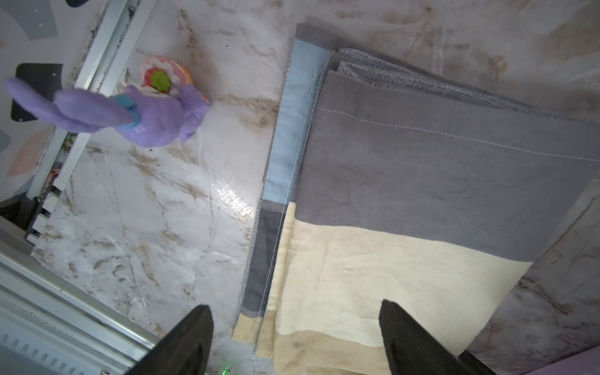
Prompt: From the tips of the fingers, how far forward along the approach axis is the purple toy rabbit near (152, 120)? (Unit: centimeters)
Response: 5.4

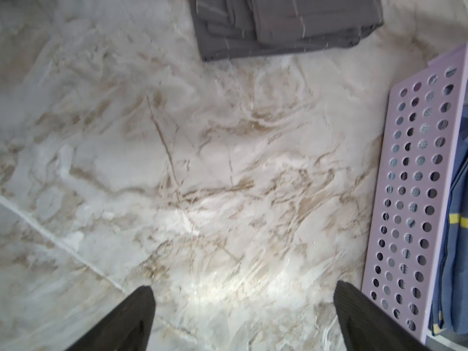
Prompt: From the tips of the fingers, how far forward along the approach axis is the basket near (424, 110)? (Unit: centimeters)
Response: 14.3

